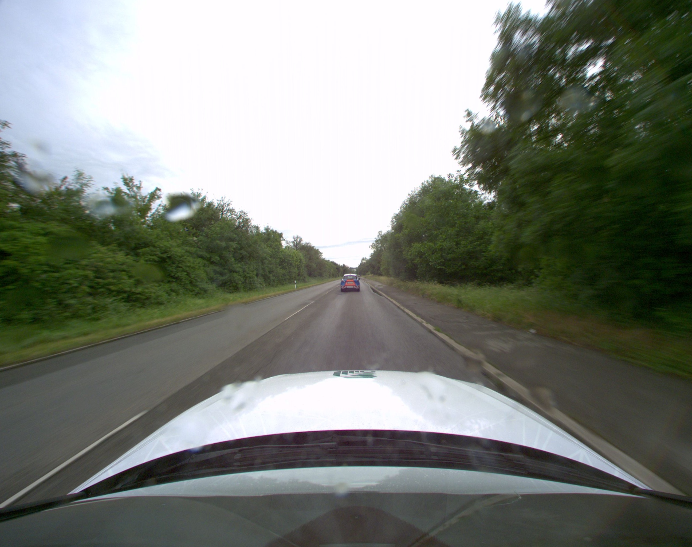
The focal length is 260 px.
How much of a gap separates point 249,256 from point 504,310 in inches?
982

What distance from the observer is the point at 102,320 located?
9023 millimetres

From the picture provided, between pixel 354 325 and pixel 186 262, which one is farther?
pixel 186 262

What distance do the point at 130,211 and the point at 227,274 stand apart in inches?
375

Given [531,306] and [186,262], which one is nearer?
[531,306]

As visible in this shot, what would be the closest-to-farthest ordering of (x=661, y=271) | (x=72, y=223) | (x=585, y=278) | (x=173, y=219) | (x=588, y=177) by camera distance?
1. (x=661, y=271)
2. (x=588, y=177)
3. (x=585, y=278)
4. (x=72, y=223)
5. (x=173, y=219)

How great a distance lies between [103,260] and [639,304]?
17.1 metres

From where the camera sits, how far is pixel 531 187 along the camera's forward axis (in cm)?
501

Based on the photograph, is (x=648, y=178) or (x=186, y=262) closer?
(x=648, y=178)

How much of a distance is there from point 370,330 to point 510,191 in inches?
177

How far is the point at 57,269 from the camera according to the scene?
31.9 feet

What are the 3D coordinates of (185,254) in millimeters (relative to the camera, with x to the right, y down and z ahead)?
(-11380, -1213, 17874)

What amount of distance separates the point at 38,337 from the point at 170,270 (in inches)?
417

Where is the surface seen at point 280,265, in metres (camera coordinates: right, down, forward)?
(-11.27, -0.99, 41.69)

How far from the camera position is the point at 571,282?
19.3ft

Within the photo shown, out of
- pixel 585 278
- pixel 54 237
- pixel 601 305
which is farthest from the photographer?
pixel 54 237

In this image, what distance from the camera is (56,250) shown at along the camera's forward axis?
9502mm

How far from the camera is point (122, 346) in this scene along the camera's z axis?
248 inches

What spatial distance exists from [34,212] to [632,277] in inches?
898

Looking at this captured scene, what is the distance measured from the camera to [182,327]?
8.42 m

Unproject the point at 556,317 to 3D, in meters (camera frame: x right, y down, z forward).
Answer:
(4.31, 0.95, 5.44)

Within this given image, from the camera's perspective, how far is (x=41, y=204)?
13.2 metres

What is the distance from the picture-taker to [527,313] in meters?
6.25
